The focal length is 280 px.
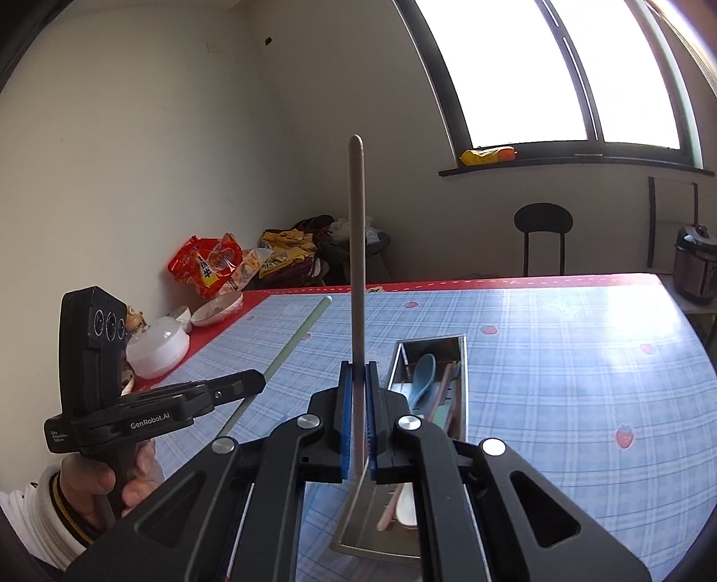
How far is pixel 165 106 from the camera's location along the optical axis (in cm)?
73.9

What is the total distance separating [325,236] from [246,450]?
1.229 metres

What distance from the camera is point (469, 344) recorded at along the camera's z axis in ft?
1.267

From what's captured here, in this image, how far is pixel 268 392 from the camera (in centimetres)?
42.3

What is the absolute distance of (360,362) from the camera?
0.385 feet

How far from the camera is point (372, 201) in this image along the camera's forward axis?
1333 mm

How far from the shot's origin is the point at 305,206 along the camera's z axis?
57.97 inches

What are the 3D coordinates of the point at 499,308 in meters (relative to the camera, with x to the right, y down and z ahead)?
(0.250, 0.019, 0.436)

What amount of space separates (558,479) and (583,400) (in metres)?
0.107

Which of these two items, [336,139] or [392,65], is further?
[336,139]

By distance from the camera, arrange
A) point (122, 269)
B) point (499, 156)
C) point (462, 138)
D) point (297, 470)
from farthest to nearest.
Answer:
1. point (462, 138)
2. point (499, 156)
3. point (122, 269)
4. point (297, 470)

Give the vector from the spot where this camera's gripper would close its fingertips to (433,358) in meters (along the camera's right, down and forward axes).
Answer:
(0.099, 0.043, 0.218)

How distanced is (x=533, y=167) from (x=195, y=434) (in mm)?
1379

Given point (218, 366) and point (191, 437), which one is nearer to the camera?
point (191, 437)

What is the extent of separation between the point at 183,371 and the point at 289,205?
1.052 m

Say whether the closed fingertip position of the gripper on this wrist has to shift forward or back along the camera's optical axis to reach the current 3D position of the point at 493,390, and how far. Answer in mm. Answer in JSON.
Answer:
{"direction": "forward", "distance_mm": 165}

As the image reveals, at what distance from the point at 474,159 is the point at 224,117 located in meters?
1.169

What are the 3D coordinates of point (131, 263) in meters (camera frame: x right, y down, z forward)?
(-0.801, -0.123, 0.733)

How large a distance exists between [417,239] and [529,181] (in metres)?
0.614

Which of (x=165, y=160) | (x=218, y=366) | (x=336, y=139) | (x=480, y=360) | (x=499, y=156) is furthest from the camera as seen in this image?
(x=336, y=139)

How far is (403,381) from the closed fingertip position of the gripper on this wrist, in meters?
0.246

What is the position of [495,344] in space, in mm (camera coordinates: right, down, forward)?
(203, 69, 364)

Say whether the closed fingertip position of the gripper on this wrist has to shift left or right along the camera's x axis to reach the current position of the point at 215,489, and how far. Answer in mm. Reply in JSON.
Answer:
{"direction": "left", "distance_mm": 36}

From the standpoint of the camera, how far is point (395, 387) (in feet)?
1.092

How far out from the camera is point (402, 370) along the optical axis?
36.7cm

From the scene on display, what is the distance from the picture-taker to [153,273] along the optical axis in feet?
2.648

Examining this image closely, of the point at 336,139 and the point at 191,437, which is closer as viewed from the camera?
the point at 191,437
